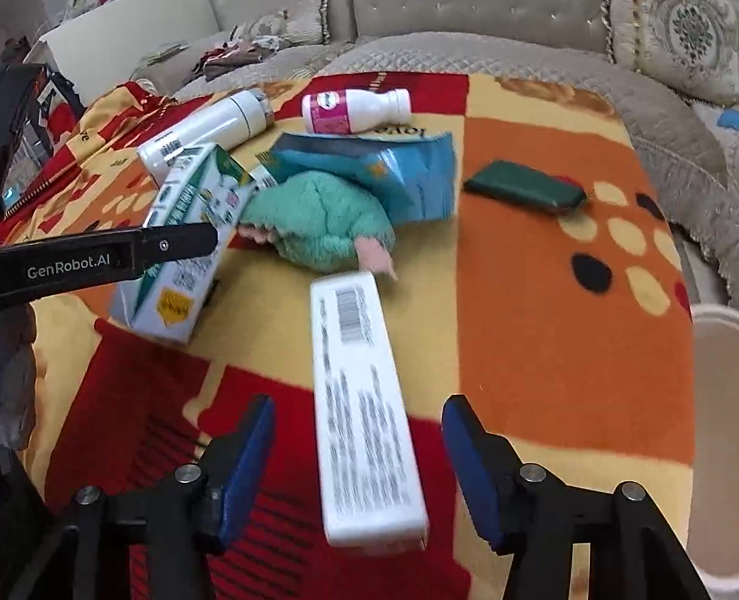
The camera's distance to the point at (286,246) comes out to 20 centimetres.
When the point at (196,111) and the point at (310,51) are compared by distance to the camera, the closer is the point at (196,111).
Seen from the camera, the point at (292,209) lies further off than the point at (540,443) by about 5 centimetres.
